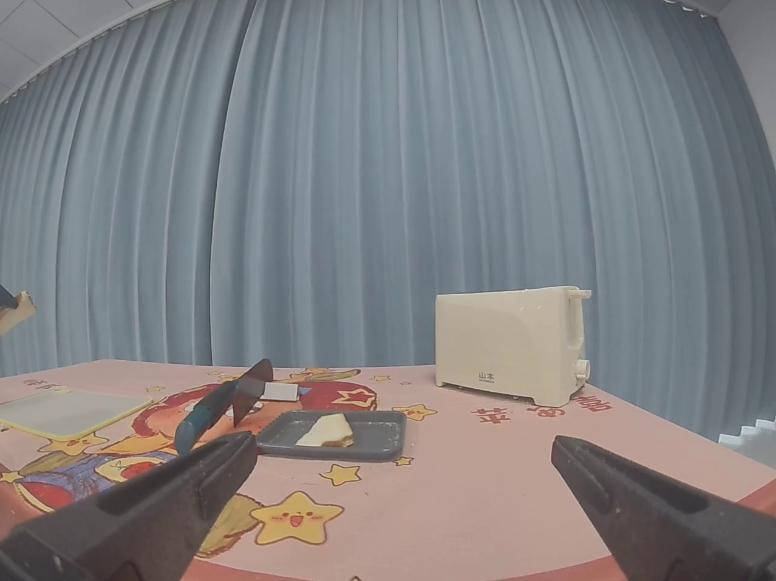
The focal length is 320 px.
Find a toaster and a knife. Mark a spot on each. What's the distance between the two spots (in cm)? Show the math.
Toaster: at (518, 344), depth ≈ 41.9 cm
Knife: at (243, 392), depth ≈ 36.4 cm
Gap across the image ≈ 36.4 cm
Depth gap = 41.9 - 36.4 = 5.5 cm
Total distance = √(gap across the image² + depth gap²) = √(36.4² + 5.5²) = 36.8 cm
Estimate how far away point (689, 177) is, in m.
1.184
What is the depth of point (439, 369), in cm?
52.9
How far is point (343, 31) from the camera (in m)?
1.271
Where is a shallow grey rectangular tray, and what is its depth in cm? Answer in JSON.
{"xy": [380, 431], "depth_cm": 34.6}
